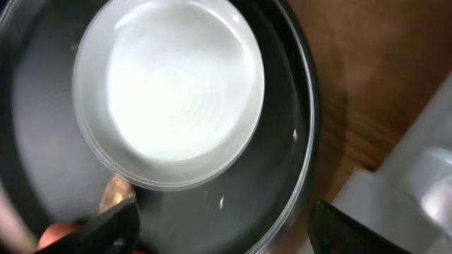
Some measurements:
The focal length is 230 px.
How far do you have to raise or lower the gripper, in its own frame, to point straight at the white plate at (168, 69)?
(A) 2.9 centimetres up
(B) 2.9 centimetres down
(A)
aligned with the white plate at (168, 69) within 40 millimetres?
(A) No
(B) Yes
(A)
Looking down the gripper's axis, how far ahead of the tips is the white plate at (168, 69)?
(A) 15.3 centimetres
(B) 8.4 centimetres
(A)
